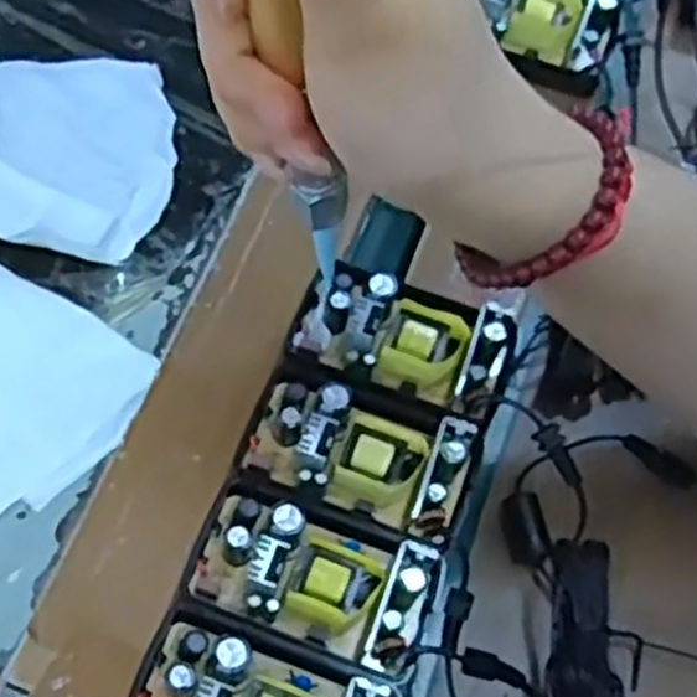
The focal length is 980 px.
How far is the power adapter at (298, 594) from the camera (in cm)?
33.0
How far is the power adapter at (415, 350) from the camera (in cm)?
36.6
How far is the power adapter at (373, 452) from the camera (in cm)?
34.8
